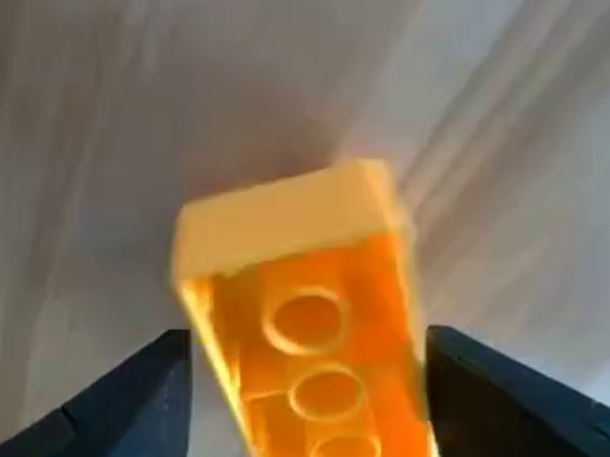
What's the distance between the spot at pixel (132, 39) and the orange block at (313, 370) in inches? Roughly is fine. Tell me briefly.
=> Roughly 2 inches in a straight line.
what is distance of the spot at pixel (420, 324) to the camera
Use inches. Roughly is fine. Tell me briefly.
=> Roughly 5 inches.
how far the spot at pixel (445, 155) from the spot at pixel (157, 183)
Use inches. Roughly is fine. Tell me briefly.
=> Just about 2 inches.
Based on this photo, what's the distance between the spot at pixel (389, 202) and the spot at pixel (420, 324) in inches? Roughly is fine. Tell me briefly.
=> ~2 inches
